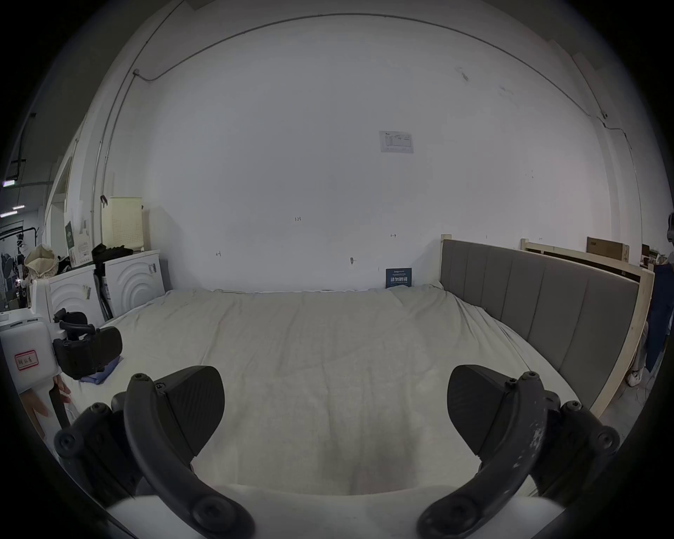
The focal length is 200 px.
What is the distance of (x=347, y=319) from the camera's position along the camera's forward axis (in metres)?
0.801

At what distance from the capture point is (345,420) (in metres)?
0.337

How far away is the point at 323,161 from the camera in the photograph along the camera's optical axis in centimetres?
115.6

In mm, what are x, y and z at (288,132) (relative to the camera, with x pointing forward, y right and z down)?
(1116, -328, -934)

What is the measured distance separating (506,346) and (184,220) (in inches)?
80.59

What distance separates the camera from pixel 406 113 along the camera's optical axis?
1.049 meters

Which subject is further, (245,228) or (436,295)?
(245,228)

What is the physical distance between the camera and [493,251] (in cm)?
62.6

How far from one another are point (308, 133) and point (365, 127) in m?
0.381

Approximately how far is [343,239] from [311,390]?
0.965 meters

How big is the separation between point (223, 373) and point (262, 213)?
3.427 feet

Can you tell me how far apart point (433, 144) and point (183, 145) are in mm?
1982

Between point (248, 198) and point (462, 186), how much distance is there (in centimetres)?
149.0

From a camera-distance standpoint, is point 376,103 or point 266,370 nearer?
point 266,370

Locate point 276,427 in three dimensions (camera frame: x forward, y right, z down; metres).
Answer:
(0.313, -0.125, 0.324)

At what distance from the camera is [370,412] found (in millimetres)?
354

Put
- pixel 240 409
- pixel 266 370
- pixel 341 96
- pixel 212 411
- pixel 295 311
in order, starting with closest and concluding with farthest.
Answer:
pixel 212 411, pixel 240 409, pixel 266 370, pixel 295 311, pixel 341 96

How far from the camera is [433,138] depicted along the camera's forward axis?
1077mm

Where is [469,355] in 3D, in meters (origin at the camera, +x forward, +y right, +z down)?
(0.468, 0.389, 0.251)

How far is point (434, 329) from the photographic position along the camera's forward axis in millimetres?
643

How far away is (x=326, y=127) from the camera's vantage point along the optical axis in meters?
1.103

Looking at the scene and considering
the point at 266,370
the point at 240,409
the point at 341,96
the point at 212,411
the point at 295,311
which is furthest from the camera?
the point at 341,96
